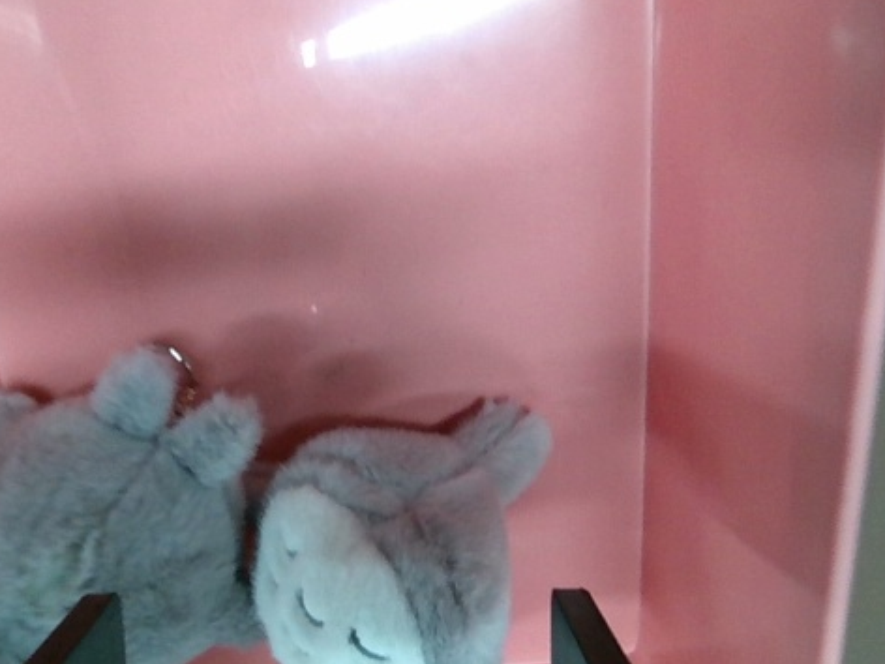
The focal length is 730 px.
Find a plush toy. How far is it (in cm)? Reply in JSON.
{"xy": [383, 561], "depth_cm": 19.6}
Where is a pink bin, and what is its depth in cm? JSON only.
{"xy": [557, 149], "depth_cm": 22.0}
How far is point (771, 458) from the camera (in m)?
0.17
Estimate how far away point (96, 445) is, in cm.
20.7
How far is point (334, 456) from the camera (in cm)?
21.8
